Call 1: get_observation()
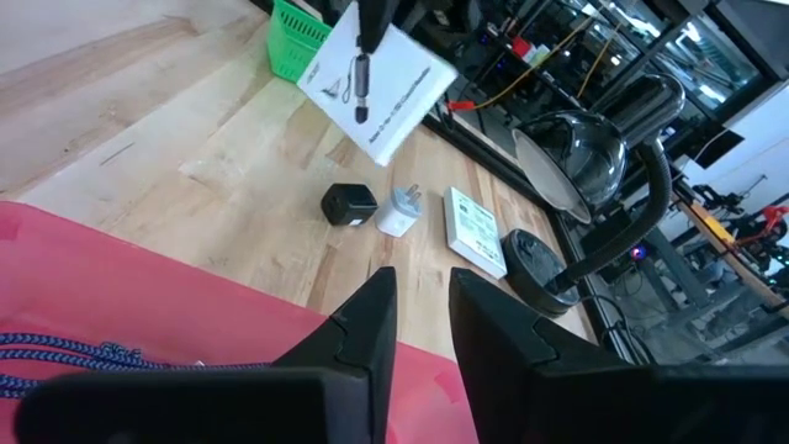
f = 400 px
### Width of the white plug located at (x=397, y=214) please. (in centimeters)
roughly 3.6 centimeters

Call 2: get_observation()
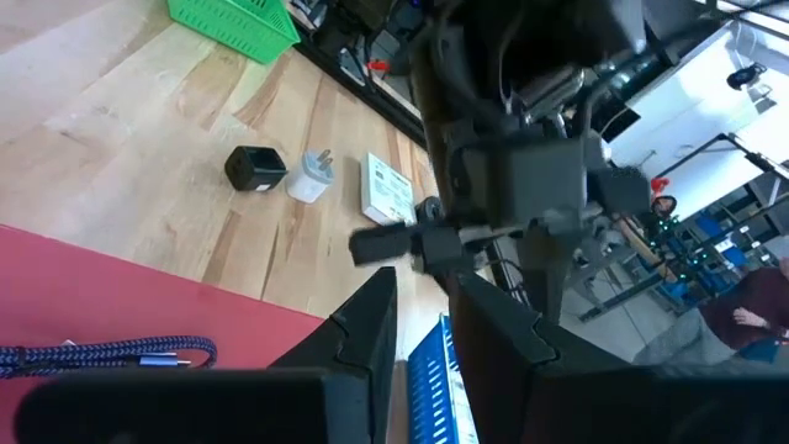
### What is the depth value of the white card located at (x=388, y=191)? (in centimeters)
roughly 51.3 centimeters

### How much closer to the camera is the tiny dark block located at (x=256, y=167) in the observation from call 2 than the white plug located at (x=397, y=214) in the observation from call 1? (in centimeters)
6.1 centimeters

